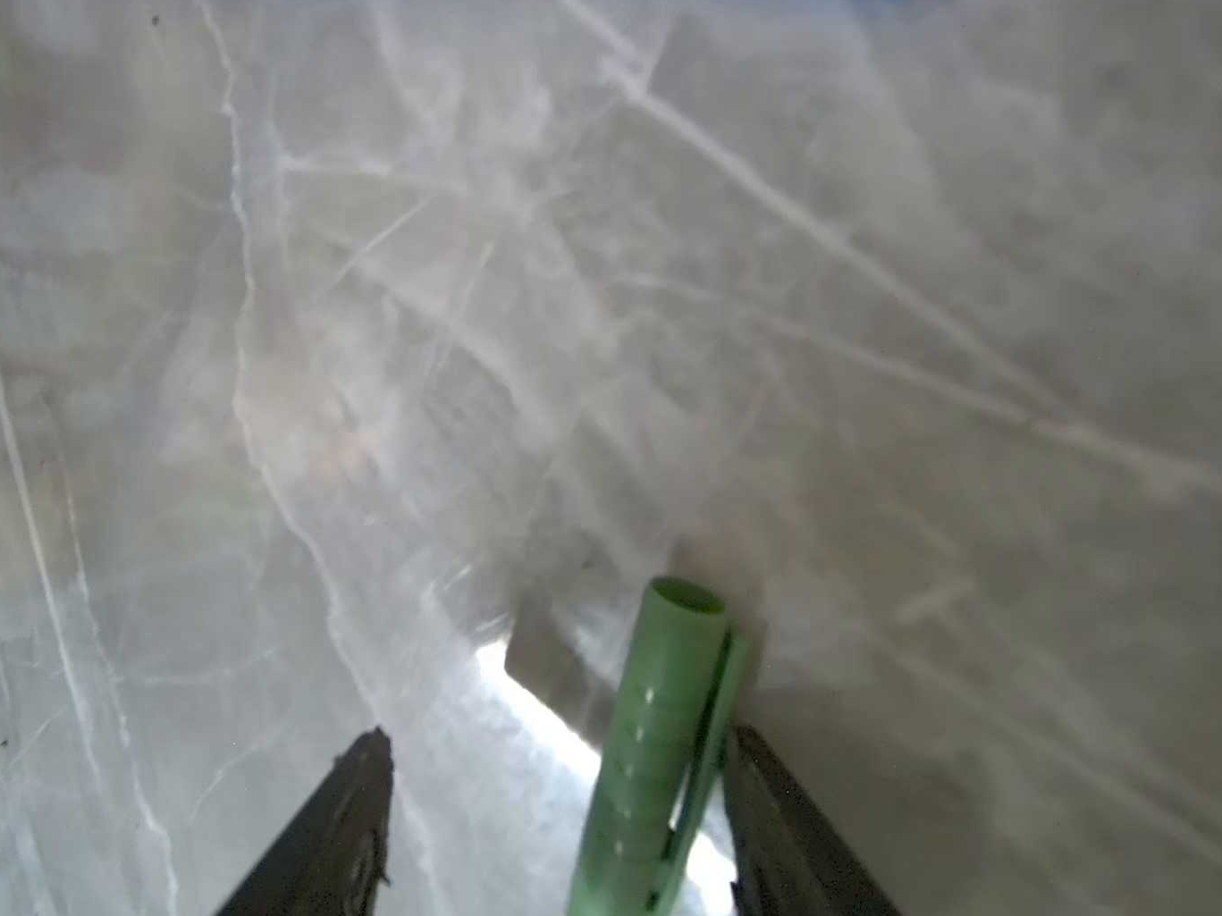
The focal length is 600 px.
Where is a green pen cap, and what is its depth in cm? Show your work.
Position in the image: (686, 658)
Edge pixels: (603, 756), (712, 784)
Size in the image = √((712 − 603)² + (784 − 756)²) = 113 px
Physical size ≈ 1.8 cm
Depth = focal length × physical size / size in the image = 600 × 1.8 / 113 = 9.6 cm
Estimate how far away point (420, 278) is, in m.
0.116
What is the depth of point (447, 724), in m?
0.119
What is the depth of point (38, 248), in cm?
16.2
